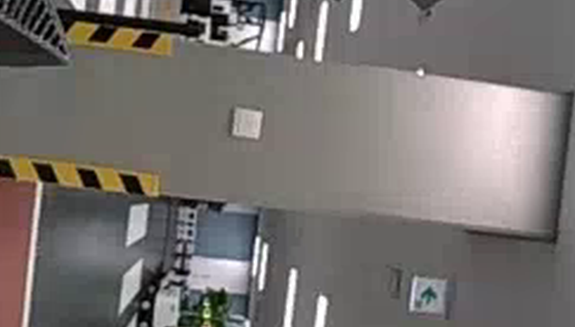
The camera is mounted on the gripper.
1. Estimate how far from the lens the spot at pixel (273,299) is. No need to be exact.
963 cm
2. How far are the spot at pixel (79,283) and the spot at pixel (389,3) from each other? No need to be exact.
412 cm
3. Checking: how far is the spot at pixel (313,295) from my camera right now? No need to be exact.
739 cm
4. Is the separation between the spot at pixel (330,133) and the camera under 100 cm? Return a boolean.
false
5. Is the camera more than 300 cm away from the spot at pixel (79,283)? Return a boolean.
true
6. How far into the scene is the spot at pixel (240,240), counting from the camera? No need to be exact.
1131 cm
